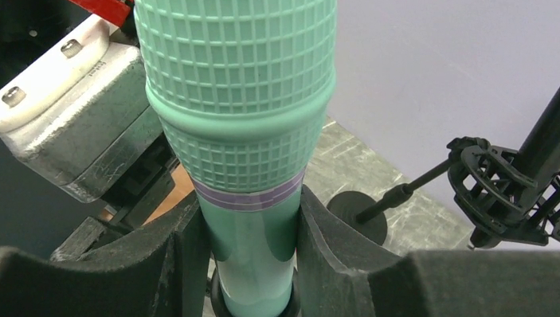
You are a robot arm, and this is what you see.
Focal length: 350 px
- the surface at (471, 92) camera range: 50 cm.
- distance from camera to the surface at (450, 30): 47 cm.
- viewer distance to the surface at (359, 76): 60 cm.
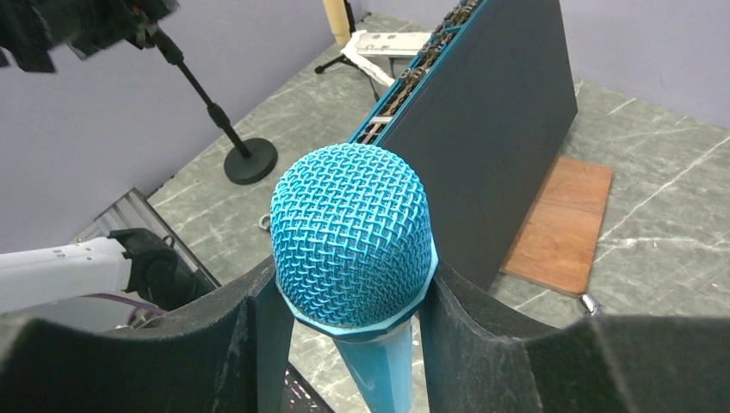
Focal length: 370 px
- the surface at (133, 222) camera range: 72 cm.
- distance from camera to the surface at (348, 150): 10 cm.
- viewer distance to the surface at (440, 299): 9 cm.
